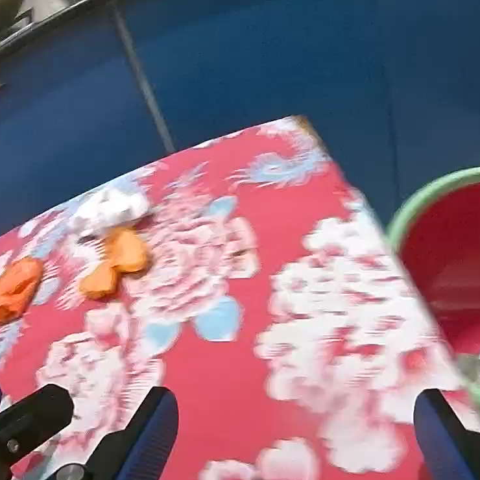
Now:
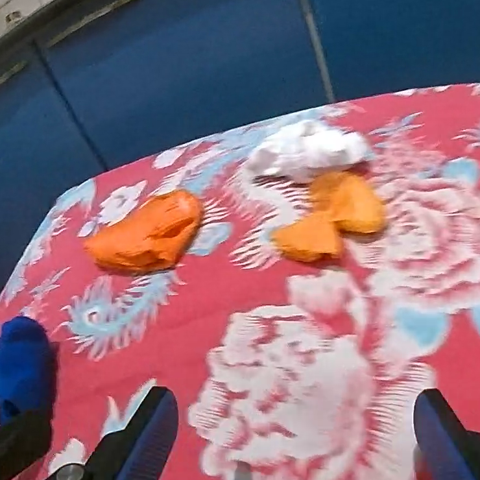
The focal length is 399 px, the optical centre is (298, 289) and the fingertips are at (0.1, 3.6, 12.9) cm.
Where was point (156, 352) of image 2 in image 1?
[8, 378]
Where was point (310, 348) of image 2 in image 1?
[93, 359]
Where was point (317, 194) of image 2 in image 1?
[107, 247]
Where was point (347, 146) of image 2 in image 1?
[130, 205]
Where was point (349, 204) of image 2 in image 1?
[122, 252]
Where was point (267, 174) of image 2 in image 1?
[84, 235]
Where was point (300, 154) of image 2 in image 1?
[99, 217]
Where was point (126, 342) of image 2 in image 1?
out of view
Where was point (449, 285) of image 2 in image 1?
[184, 301]
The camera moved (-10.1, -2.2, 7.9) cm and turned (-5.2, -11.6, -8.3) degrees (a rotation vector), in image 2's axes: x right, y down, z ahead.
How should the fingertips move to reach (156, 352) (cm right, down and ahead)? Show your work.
In image 1: (8, 378)
Lens distortion: too large to triangulate
Depth by eye ≈ 22.8 cm
Right of the camera ≈ -8.5 cm
Down from the camera ≈ 3.8 cm
Offset = (right, down, depth) - fingertips = (-8.5, 3.8, 22.8) - (0.1, 3.6, 12.9) = (-8.6, 0.2, 9.9) cm
Is that point where the fingertips would close? no
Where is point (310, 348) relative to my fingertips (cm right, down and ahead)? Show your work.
In image 1: (93, 359)
Lens distortion: too large to triangulate
Depth by eye ≈ 20.0 cm
Right of the camera = (x - centre x) × depth / focal length = (310 - 298) × 20.0 / 399 = 0.6 cm
Down from the camera = (y - centre y) × depth / focal length = (348 - 289) × 20.0 / 399 = 3.0 cm
Offset = (right, down, depth) - fingertips = (0.6, 3.0, 20.0) - (0.1, 3.6, 12.9) = (0.5, -0.6, 7.1) cm
Is that point where the fingertips would close? no
